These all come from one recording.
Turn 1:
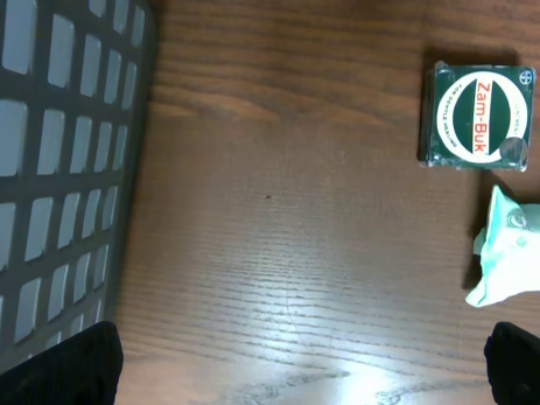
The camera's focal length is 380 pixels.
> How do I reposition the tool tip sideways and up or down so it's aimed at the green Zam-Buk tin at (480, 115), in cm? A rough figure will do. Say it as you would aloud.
Eleven centimetres to the right / two centimetres up
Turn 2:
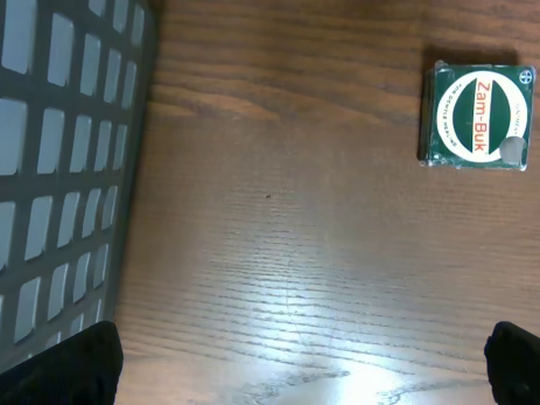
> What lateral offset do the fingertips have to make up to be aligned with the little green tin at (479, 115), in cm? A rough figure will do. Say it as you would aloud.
Eleven centimetres to the right
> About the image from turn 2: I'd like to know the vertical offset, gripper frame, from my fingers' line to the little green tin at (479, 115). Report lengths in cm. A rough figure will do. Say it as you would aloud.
Two centimetres up
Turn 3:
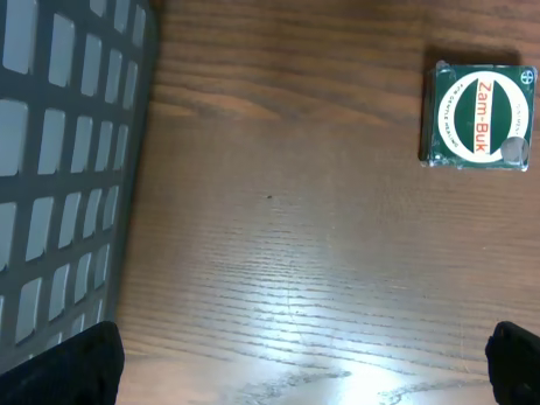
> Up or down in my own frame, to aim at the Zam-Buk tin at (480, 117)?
Up
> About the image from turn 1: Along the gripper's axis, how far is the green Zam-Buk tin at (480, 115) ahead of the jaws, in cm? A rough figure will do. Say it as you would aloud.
Seventeen centimetres
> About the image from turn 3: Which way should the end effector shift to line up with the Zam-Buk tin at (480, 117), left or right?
Right
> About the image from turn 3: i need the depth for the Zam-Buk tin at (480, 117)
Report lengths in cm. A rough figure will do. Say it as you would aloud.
Twenty-three centimetres
